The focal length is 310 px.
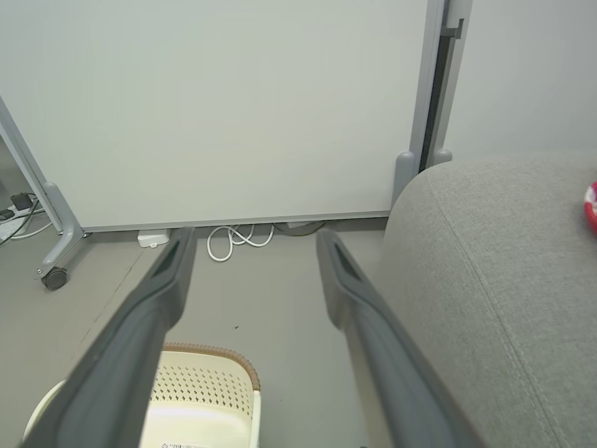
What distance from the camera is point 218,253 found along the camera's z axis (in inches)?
33.21

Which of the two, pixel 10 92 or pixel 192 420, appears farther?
pixel 10 92

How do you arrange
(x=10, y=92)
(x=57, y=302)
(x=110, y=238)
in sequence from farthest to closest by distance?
(x=110, y=238) → (x=57, y=302) → (x=10, y=92)

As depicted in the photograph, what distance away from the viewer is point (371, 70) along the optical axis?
62.4 cm

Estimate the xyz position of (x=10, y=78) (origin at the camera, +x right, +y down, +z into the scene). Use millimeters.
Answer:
(-662, -340, 593)

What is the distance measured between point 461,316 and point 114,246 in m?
0.948

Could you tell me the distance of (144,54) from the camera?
585 mm

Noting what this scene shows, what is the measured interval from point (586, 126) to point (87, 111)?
3.658ft

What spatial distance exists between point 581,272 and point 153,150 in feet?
2.532

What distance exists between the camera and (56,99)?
0.628m

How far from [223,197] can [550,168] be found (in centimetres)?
64.7

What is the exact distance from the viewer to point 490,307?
0.266 metres

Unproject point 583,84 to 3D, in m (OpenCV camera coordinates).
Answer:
(0.566, -0.278, 0.640)

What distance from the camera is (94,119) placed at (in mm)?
660

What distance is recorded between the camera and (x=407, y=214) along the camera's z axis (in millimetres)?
445

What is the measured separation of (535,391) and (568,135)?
721 mm

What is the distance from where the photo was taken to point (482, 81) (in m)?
0.637

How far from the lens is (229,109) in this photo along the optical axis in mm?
660

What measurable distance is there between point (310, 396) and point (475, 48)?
2.330ft

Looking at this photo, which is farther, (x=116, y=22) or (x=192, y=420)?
(x=116, y=22)

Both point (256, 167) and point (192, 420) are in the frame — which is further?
point (256, 167)

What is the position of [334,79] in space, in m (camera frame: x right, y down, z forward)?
(0.072, -0.297, 0.631)

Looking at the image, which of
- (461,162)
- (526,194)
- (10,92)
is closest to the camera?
(526,194)
